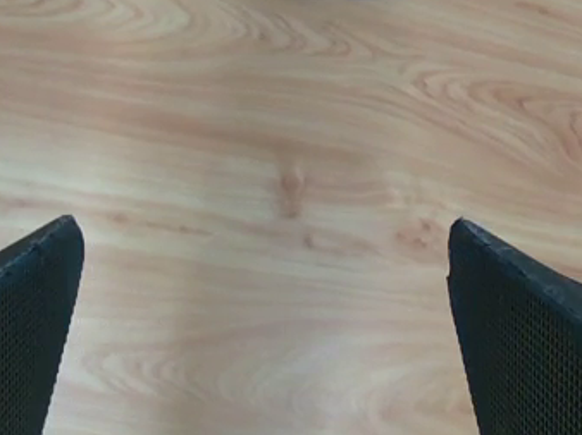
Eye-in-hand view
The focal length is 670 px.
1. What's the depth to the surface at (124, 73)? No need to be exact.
Its depth is about 39 cm.
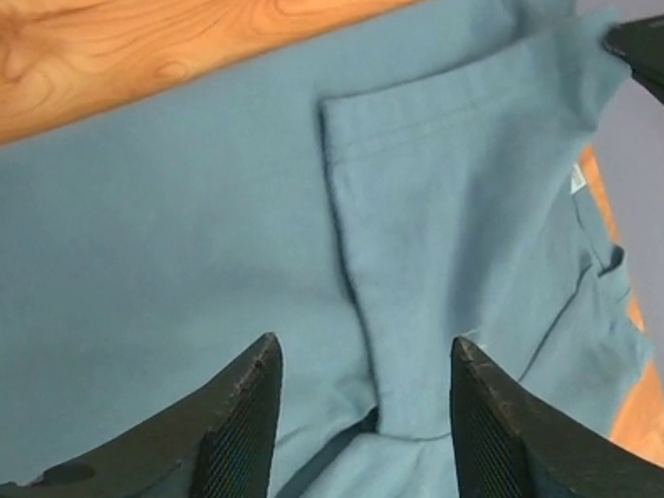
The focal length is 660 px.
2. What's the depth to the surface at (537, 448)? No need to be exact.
Its depth is about 9 cm.
